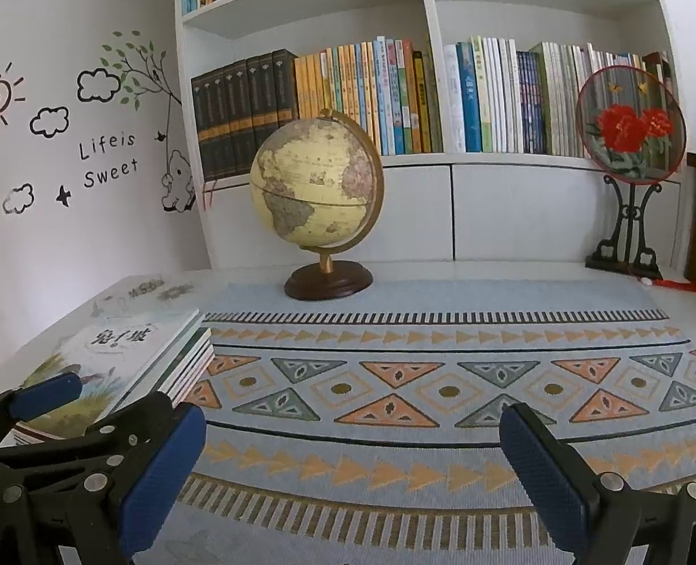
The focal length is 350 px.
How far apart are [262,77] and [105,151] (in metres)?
1.491

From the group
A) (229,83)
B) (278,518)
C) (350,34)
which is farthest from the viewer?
(350,34)

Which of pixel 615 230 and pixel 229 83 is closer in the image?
pixel 615 230

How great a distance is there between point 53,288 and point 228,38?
1.335 metres

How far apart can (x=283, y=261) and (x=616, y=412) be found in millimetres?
611

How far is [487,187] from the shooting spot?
55.7cm

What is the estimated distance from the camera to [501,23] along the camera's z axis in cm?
58.3

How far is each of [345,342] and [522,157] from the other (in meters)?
0.430

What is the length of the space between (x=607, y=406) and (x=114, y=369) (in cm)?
45.7

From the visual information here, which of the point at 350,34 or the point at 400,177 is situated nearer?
the point at 400,177

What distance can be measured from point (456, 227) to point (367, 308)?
0.811 feet

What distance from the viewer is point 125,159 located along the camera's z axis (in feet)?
5.322

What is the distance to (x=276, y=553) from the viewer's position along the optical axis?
0.167 m

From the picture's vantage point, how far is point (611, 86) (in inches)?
15.41

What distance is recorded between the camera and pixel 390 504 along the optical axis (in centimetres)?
19.7

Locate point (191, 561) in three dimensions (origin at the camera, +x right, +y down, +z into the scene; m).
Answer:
(-0.103, 0.178, 0.156)

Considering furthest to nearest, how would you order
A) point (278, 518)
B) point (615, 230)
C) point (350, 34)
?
1. point (350, 34)
2. point (615, 230)
3. point (278, 518)

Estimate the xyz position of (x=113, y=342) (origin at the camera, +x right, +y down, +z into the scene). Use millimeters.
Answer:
(-264, 63, 327)

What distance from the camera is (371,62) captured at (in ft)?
1.818

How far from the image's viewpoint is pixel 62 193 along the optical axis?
1233mm

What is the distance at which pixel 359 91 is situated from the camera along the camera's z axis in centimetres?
58.2

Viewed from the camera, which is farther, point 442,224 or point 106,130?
point 106,130

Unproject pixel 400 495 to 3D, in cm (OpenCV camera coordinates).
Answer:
(3.5, 14.3, 20.3)
